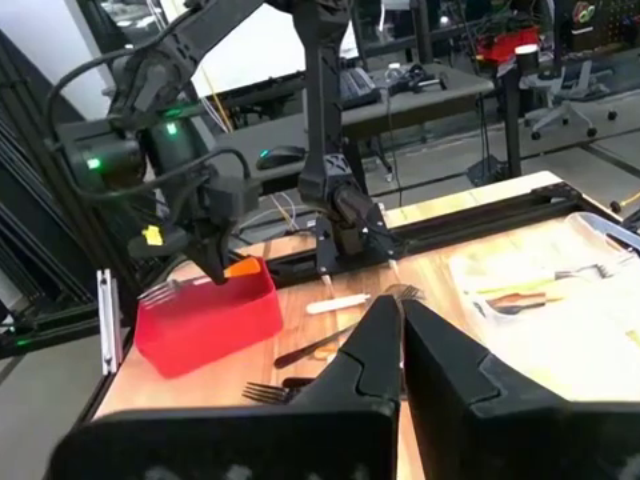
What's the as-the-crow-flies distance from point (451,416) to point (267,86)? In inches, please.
Around 130.3 in.

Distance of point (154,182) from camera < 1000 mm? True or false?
True.

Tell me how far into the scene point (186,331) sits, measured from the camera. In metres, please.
Around 0.565 m.

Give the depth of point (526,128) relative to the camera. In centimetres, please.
Around 338.7 cm.

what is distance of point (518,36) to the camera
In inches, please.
Around 89.0 in.

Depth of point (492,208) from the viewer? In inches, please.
Around 28.1 in.

